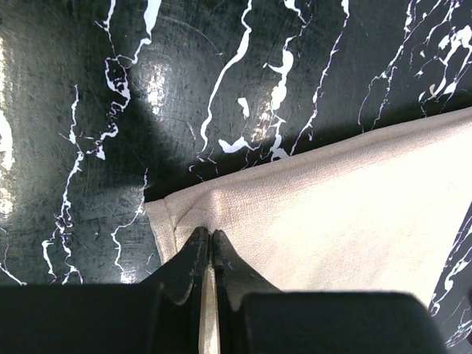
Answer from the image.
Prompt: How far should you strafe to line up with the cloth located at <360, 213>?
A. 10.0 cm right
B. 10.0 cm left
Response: A

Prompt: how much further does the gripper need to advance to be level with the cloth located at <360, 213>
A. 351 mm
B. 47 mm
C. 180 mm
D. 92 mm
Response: B

